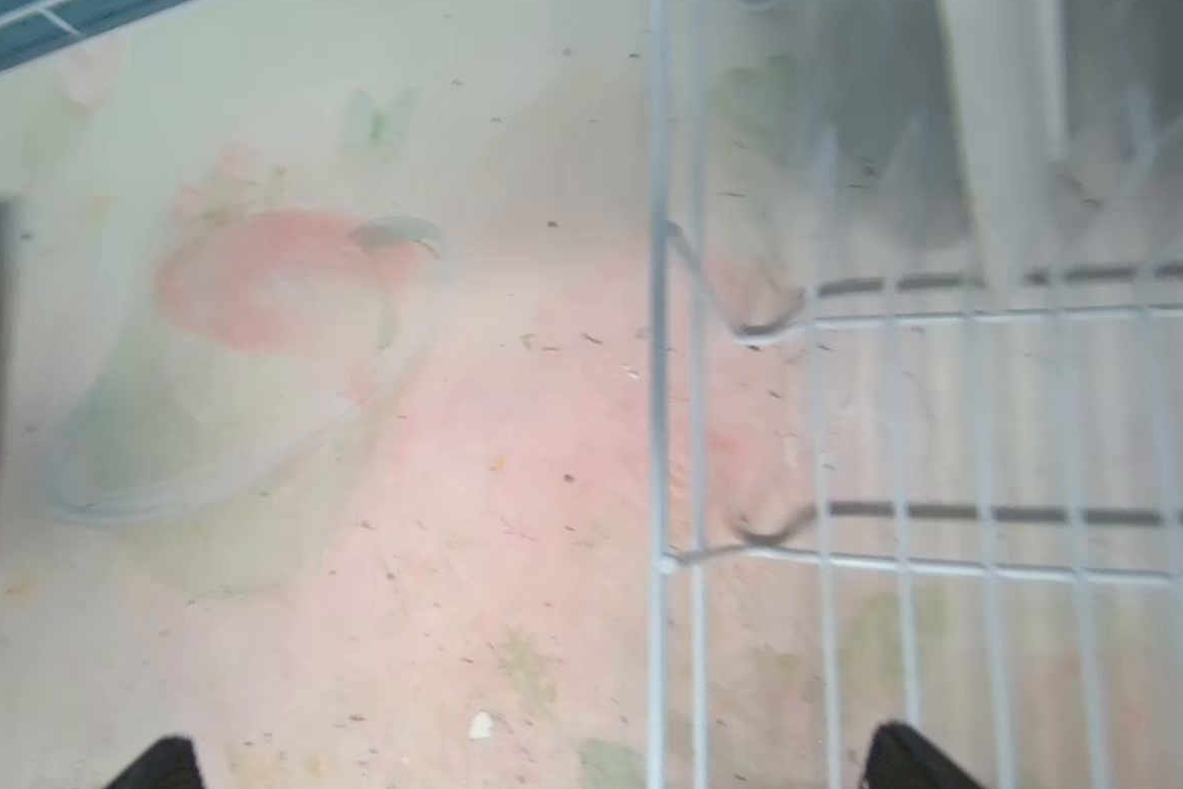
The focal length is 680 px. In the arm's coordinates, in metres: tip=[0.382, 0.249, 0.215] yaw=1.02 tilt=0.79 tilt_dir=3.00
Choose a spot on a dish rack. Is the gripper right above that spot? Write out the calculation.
Dish rack: at (1062, 397)
Where the gripper would land: (702, 633)
Gap right in the picture: about 0.133 m
Gap up in the picture: about 0.079 m
Picture right, in the arm's axes = (cos(yaw), sin(yaw)) = (cos(1.02), sin(1.02)) = (0.523, 0.852)
Picture up, in the arm's axes = (-sin(yaw), cos(yaw)) = (-0.852, 0.523)
Move = gap right * picture right + gap up * picture up = 0.133 * (0.523, 0.852) + 0.079 * (-0.852, 0.523) = (0.002, 0.155) m
New position = tip + move = (0.382, 0.249) + (0.002, 0.155) = (0.384, 0.404) m
Length of the move = sqrt(0.002^2 + 0.155^2) = 0.155 m
Lined up (within 0.02 m)? 0.155 >= 0.02, so no
